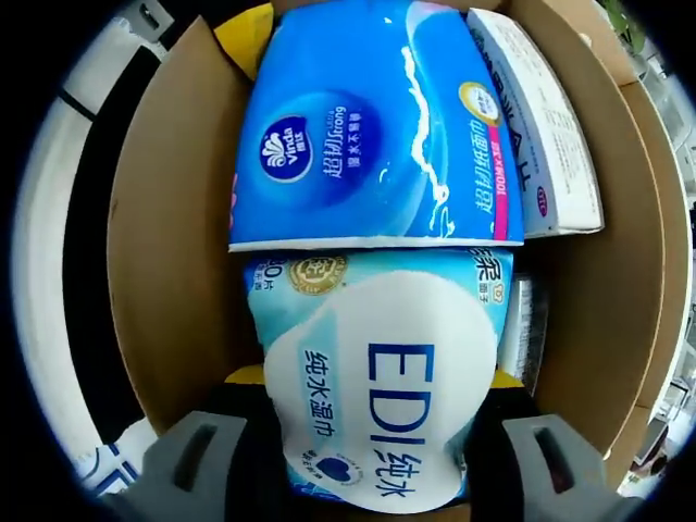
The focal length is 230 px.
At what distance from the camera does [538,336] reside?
0.08 m

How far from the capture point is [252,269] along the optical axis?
7.7 centimetres

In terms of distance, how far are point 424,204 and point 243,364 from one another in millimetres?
101

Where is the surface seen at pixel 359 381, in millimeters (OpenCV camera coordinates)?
(-2, 34, 62)

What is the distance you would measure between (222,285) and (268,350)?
0.110ft

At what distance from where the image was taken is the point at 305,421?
67 millimetres

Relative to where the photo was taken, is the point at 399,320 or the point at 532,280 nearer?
the point at 399,320

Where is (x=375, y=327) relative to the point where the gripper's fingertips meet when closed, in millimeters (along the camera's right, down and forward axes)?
(-9, -38, -66)

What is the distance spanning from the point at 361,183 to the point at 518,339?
0.301 ft

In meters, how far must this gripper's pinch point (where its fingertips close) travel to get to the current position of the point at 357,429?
0.07

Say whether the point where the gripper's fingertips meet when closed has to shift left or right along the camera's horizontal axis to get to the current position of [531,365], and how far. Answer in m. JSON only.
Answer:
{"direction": "right", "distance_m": 0.068}

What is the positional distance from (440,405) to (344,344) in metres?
0.04

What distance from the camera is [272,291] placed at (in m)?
0.07

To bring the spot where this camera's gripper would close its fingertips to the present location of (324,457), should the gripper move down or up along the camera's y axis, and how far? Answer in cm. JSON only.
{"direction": "down", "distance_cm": 1.9}

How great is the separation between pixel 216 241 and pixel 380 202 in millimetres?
67

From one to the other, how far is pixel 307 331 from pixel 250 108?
82mm

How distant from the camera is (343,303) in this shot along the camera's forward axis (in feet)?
0.21

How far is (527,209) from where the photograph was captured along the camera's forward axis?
2.40 inches

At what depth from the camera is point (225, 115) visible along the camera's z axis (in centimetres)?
7.0

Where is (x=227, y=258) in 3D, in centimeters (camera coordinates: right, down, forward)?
(-5.9, -0.3, 8.5)

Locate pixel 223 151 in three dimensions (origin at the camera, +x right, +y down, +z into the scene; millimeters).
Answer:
(-61, -49, 75)

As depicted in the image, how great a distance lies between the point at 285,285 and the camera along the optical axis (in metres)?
0.07

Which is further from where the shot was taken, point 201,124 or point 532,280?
point 532,280

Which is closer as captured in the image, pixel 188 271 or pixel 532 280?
pixel 188 271

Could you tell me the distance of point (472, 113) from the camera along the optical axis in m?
0.05
